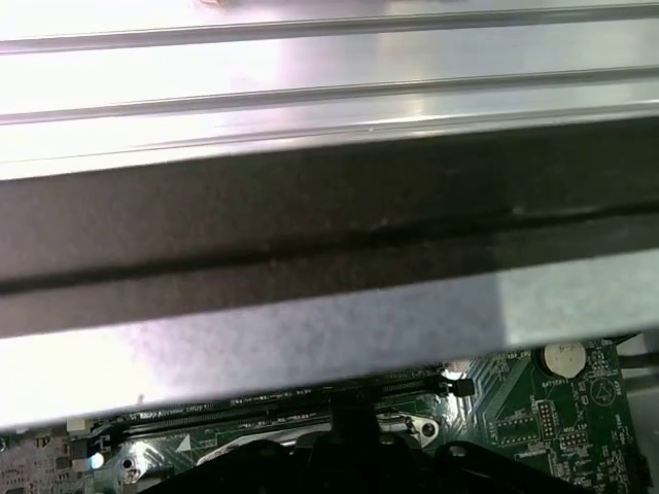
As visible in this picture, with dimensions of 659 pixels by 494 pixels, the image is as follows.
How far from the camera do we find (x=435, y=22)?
230 mm

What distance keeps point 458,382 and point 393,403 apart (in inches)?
1.18

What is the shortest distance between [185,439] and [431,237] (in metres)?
0.170

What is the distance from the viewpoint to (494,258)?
3.4 centimetres

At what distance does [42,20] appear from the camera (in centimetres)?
21.0

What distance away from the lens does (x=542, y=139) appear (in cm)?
3.4

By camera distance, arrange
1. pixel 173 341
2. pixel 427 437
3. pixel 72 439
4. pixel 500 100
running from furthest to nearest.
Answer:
1. pixel 500 100
2. pixel 427 437
3. pixel 72 439
4. pixel 173 341

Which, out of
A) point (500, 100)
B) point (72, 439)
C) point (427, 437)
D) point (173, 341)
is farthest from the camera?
point (500, 100)

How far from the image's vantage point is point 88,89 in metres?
0.208

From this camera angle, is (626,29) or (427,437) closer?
(427,437)

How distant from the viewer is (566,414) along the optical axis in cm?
18.3

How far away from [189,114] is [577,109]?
21.6 centimetres

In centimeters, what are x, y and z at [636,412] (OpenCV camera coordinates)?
(15.4, 8.0, 20.1)

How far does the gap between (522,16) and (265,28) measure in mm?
149

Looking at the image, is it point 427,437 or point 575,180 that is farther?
point 427,437

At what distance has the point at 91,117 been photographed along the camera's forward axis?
20.6 cm

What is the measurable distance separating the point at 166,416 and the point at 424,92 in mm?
206

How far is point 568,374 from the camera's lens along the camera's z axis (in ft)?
0.590

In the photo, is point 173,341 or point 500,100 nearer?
point 173,341

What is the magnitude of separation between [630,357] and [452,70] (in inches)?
7.01

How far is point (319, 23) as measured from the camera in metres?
0.224

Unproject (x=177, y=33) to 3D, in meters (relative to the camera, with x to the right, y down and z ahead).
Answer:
(-0.080, -0.116, 0.215)

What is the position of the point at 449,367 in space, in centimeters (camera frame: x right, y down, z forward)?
(5.0, 4.8, 16.8)
